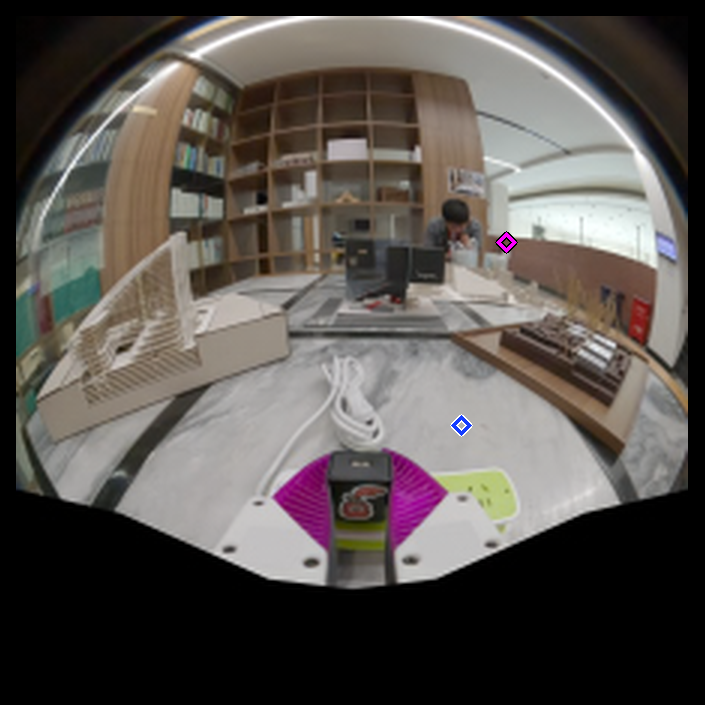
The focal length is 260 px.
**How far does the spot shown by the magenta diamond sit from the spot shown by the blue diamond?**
Roughly 7508 millimeters

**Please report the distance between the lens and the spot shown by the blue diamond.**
Roughly 292 millimeters

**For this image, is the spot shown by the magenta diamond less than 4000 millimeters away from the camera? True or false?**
False

